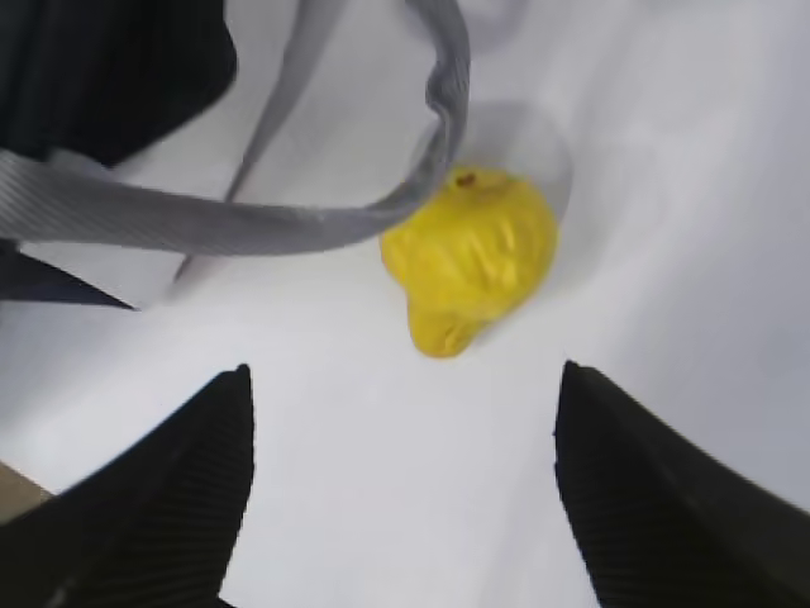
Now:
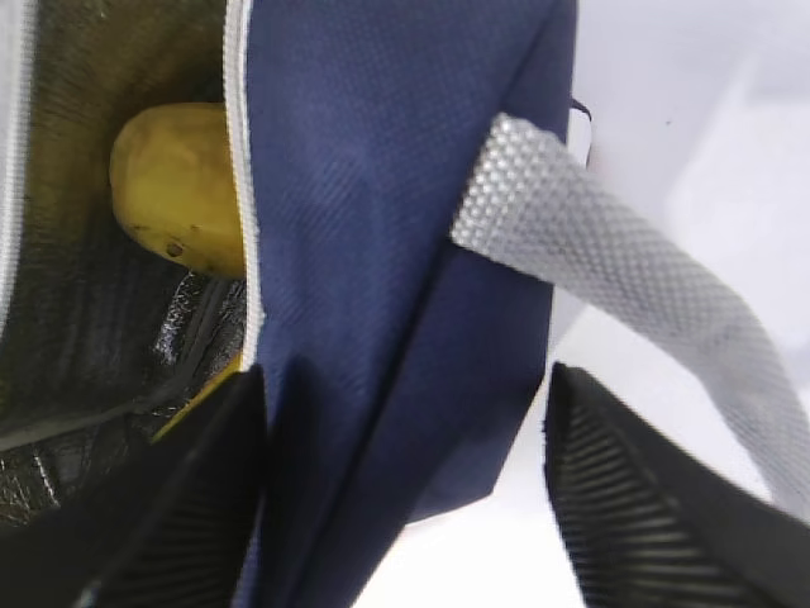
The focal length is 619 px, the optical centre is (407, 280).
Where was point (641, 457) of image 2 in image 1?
on the gripper
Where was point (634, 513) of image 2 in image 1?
on the gripper
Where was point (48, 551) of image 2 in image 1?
on the gripper
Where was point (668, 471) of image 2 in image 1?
on the gripper
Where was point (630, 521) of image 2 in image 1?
on the gripper
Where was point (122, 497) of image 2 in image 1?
on the gripper
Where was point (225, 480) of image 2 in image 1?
on the gripper
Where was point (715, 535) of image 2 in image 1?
on the gripper
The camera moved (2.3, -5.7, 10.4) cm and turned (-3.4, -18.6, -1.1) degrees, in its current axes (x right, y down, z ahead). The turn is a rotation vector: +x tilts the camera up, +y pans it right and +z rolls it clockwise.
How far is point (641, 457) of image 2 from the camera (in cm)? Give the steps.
In image 1: it moves with the camera, so can't triangulate
Depth by eye: about 8.5 cm
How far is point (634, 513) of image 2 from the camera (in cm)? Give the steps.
In image 1: it moves with the camera, so can't triangulate
Depth by eye: about 8.0 cm
